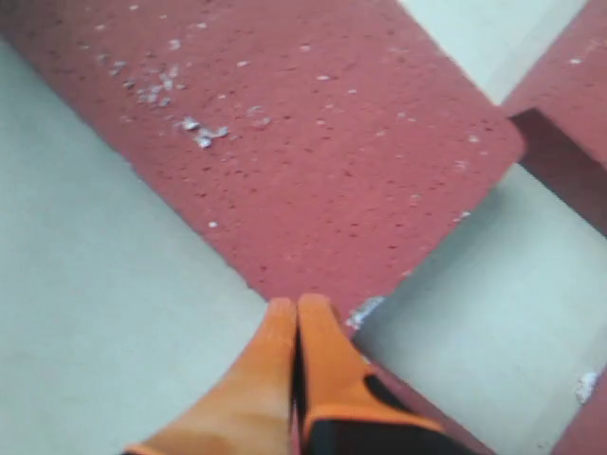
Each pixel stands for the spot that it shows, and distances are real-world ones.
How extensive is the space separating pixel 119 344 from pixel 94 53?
0.130 m

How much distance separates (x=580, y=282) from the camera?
242 millimetres

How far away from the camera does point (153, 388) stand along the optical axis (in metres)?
0.222

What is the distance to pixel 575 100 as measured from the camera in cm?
19.4

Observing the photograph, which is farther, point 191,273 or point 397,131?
point 191,273

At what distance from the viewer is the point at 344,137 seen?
0.185 m

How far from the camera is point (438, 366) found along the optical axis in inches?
9.20

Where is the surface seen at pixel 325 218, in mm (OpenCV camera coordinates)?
(9, 4, 183)

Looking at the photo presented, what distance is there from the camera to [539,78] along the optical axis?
0.219 m

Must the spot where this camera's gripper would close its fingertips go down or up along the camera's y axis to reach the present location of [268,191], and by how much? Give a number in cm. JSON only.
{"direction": "up", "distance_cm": 3.8}

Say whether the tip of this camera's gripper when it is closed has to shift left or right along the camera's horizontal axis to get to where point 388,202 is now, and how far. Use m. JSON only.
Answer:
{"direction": "right", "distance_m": 0.035}

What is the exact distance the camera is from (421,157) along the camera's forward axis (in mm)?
188

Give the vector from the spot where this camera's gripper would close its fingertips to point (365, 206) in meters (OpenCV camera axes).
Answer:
(0.026, -0.032, 0.065)

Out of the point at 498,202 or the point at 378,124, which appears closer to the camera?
the point at 378,124

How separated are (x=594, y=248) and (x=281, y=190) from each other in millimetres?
172

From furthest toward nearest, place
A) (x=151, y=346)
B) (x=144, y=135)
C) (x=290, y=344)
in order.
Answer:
(x=151, y=346) → (x=144, y=135) → (x=290, y=344)

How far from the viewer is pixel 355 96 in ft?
0.611

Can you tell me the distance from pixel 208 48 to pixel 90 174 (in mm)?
90

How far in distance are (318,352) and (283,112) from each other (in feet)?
0.378

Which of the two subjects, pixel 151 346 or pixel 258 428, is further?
pixel 151 346

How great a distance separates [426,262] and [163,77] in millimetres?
150

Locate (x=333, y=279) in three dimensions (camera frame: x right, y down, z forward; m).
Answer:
(0.012, 0.028, 0.182)

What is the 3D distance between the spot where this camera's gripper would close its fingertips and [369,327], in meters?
0.120

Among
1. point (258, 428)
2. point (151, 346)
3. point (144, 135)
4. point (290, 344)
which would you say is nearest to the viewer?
point (258, 428)

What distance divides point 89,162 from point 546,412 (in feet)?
0.841

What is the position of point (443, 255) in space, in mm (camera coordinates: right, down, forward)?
(71, 24, 237)

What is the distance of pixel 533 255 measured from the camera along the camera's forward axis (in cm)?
24.0
